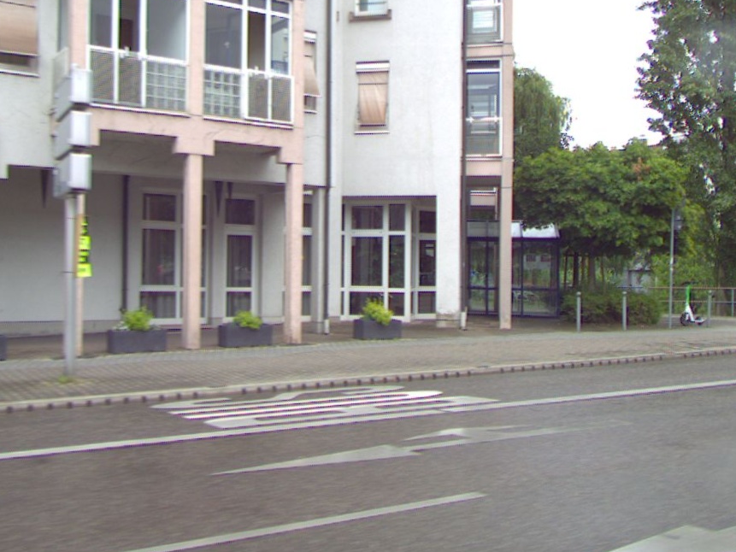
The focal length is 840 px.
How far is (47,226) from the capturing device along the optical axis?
1693 centimetres

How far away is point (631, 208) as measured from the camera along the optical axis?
21889 millimetres

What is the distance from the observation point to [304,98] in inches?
724

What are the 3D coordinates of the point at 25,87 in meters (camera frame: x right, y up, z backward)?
(-6.20, 3.28, -14.50)

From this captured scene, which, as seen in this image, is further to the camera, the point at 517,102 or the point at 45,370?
the point at 517,102

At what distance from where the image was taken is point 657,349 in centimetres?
1738

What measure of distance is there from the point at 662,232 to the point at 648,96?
44.9 feet

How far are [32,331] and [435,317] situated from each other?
30.9 feet

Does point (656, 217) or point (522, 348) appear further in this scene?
point (656, 217)

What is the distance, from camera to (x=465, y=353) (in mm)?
15619

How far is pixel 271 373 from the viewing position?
12.6m

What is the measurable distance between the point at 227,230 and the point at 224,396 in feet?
30.2

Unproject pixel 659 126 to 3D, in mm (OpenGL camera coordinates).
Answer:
(11755, 5914, -35977)

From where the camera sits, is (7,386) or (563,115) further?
(563,115)

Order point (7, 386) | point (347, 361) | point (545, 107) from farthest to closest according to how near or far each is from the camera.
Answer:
point (545, 107) > point (347, 361) > point (7, 386)

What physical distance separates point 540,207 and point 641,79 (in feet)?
46.7

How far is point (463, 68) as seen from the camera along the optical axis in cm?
2149

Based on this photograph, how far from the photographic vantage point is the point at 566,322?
844 inches

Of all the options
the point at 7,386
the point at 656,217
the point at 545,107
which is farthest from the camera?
the point at 545,107

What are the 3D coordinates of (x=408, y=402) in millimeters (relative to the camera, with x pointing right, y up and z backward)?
(444, -1450, -10219)

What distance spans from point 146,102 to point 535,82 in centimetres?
3545

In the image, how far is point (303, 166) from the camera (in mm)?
18223

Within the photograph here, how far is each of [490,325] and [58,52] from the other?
444 inches
